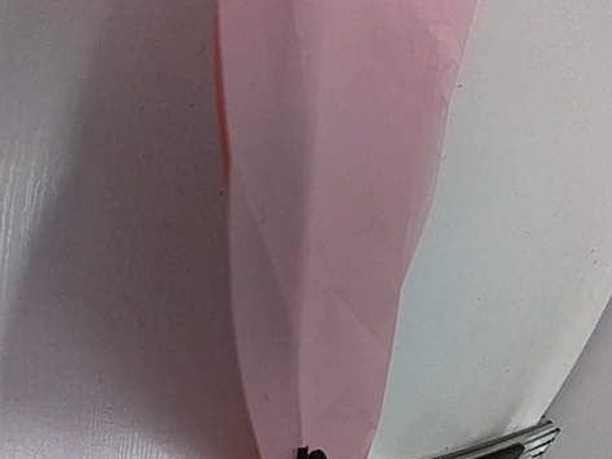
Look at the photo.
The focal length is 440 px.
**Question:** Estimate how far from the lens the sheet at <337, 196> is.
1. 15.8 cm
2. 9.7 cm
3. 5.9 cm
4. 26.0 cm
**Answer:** 4. 26.0 cm

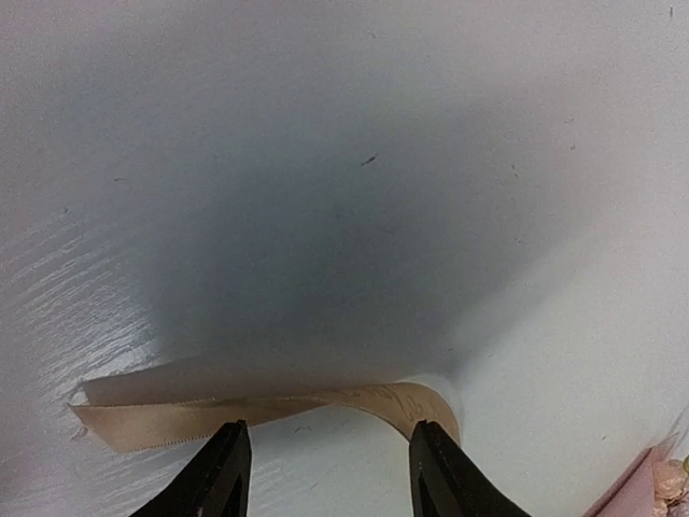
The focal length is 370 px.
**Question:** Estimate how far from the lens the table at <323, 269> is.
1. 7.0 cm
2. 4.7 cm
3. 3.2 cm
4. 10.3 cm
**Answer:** 4. 10.3 cm

